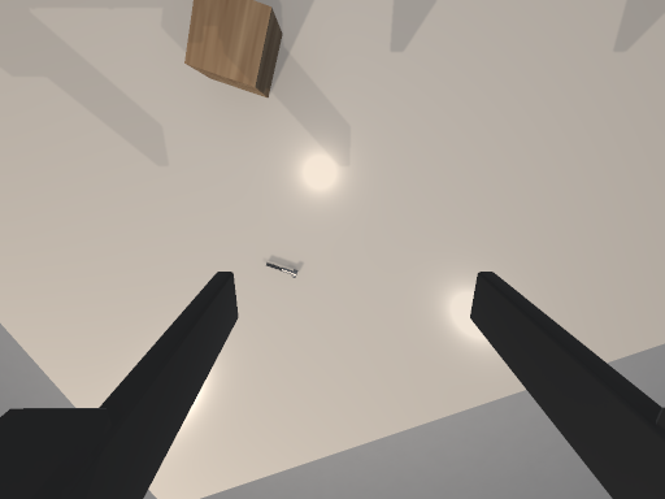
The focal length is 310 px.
How much more distant than the spot at (75, 91) is the spot at (582, 476)?
1238 millimetres

How much more distant than the block seen at (234, 43) is the bolt seen at (283, 269)?
67 millimetres

How much more distant than the spot at (1, 40) is the spot at (369, 419)?
86 millimetres

distance camera the spot at (86, 40)
169 millimetres

Which has the larger depth value, the spot at (69, 150) or the spot at (357, 478)?
the spot at (357, 478)

How far is the bolt seen at (283, 269) to the spot at (357, 478)?
1591 millimetres

Checking: how far is the block seen at (234, 43) from the spot at (1, 40)?
141 millimetres

what is distance between the spot at (69, 150) and the spot at (582, 476)
2110 millimetres

